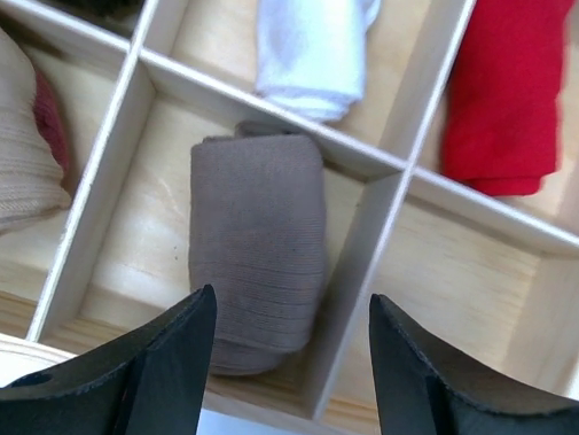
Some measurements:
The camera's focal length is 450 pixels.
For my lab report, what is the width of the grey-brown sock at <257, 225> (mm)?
54mm
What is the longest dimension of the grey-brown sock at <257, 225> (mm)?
92mm
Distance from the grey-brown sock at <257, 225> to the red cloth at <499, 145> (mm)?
113mm
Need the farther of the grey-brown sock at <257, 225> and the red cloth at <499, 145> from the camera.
the red cloth
